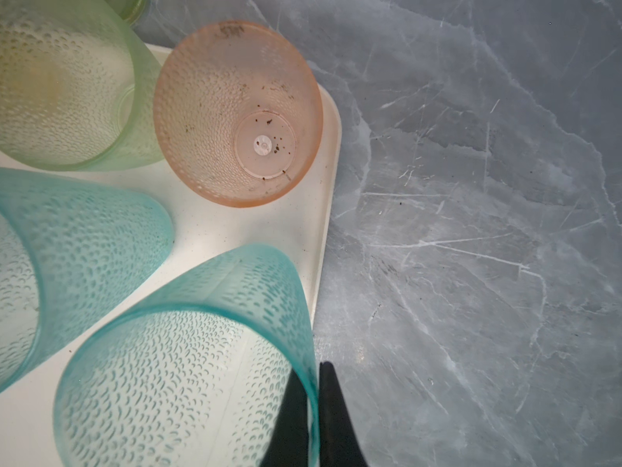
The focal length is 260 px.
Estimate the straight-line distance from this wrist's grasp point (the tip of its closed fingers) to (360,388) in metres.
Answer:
0.158

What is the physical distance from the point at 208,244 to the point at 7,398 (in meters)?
0.193

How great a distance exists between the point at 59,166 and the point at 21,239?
1.75 inches

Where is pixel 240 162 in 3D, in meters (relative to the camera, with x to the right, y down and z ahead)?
(-0.050, -0.048, 0.188)

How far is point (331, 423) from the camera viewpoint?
0.067m

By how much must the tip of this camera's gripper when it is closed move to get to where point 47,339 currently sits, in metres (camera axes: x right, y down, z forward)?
(-0.090, -0.015, -0.004)

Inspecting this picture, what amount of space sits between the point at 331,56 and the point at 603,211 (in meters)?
0.255

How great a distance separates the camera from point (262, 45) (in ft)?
0.380

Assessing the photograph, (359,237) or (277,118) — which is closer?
(277,118)

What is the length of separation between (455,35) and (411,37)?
0.034m

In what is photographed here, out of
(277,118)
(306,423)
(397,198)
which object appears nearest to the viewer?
(306,423)

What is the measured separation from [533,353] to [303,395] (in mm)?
257

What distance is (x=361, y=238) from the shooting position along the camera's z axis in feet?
0.685

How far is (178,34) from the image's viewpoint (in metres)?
0.183

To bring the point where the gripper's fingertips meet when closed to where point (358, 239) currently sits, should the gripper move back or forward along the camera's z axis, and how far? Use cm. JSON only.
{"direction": "forward", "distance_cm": 11.3}

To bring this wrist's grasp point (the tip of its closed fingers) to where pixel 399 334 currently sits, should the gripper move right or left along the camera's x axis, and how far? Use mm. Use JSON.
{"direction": "right", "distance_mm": 73}

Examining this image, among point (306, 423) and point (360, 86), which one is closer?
point (306, 423)

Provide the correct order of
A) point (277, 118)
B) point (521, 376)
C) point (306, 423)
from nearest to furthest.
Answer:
point (306, 423)
point (277, 118)
point (521, 376)

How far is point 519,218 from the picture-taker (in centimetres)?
21.2

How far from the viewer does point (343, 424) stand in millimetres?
68

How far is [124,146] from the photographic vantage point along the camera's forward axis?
0.378ft

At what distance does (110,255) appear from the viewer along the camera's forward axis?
0.116 meters

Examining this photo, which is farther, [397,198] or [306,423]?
[397,198]

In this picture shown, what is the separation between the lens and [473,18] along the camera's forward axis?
18.8 cm

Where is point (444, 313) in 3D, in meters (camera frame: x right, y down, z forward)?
(0.114, 0.064, 0.221)

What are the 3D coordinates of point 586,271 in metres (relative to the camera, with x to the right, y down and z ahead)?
(0.239, 0.031, 0.220)

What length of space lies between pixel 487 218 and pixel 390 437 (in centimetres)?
19.7
